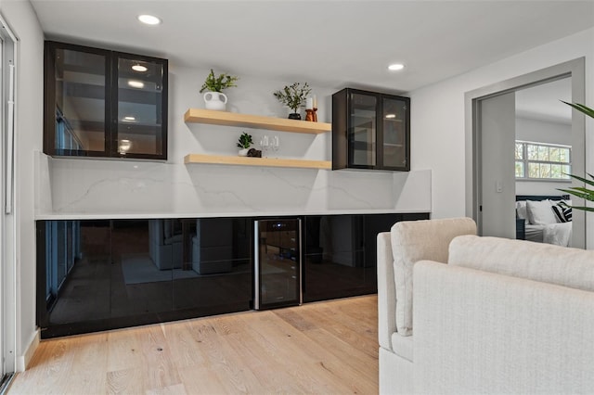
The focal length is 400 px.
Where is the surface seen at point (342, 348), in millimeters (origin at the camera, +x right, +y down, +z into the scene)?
(298, 998, 2623)

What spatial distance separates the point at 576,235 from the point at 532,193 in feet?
2.52

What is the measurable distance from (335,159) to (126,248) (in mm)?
2390

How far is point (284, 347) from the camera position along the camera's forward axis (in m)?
2.65

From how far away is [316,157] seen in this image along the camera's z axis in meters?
4.46

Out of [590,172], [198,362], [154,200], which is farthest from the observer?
[154,200]

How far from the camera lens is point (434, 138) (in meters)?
4.29

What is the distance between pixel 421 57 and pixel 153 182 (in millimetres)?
2678

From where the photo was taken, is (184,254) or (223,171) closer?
(184,254)

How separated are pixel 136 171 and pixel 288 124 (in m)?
1.50

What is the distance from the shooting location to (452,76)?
4.06m

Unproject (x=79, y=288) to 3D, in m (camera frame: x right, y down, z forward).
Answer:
(-1.58, 0.66, 2.88)

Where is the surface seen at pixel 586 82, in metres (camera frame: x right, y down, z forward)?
(2.15, -0.85, 2.95)

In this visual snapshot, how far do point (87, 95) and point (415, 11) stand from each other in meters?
2.54

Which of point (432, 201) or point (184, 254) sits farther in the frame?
point (432, 201)

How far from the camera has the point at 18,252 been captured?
2252 mm

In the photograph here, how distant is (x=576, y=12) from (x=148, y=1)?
2.85 meters

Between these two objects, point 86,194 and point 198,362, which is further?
point 86,194

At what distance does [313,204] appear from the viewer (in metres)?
4.43

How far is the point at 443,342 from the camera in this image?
1271 mm

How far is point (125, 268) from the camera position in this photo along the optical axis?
3010 millimetres

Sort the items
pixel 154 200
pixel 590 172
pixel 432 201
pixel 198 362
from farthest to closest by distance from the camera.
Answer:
pixel 432 201 > pixel 154 200 > pixel 590 172 > pixel 198 362

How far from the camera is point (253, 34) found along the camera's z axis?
3035mm
